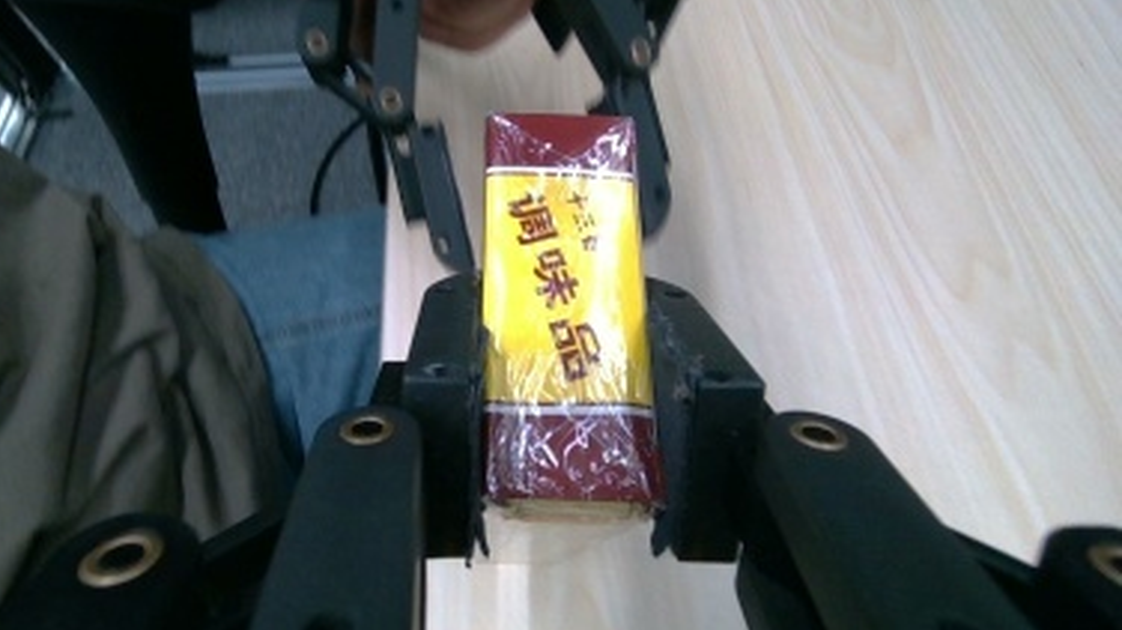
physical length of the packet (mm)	63
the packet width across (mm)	23
